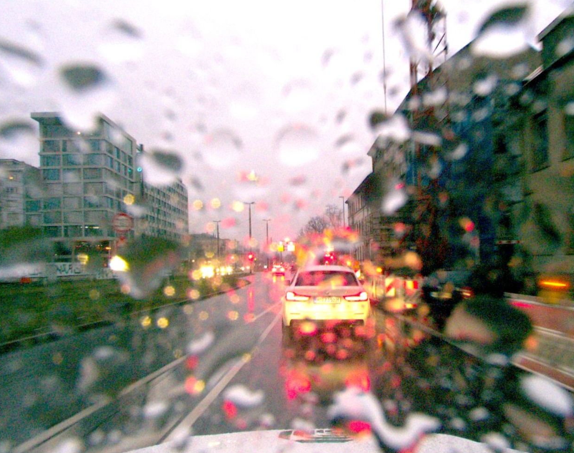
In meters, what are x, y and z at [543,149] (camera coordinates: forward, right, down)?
(19.24, 11.11, -3.23)

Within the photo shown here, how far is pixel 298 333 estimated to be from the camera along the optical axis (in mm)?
8194

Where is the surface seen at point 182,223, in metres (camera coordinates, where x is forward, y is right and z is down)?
(13.72, -3.10, -0.03)

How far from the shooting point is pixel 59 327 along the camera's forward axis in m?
10.6

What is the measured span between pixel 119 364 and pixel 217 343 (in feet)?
18.9

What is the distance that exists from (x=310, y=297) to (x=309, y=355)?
1031 mm

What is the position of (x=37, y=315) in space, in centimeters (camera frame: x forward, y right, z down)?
(1427, -773, 278)

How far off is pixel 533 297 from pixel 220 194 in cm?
985

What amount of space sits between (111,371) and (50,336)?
4.00m

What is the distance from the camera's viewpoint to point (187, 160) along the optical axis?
1373 centimetres

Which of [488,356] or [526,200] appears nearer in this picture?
[488,356]

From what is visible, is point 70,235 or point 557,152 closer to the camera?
point 70,235

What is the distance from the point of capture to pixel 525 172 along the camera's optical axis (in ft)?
65.3

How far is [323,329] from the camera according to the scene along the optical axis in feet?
26.9

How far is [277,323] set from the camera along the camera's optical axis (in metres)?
8.23

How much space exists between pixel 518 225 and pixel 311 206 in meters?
56.9

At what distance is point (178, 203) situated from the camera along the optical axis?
45.1 feet

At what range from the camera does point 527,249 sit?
19642 mm

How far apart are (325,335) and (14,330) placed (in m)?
7.26

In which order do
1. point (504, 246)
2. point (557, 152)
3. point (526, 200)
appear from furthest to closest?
point (504, 246) → point (526, 200) → point (557, 152)

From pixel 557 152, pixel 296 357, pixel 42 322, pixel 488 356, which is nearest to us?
pixel 488 356

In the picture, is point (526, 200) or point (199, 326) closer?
point (199, 326)

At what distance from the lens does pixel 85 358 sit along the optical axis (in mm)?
12653
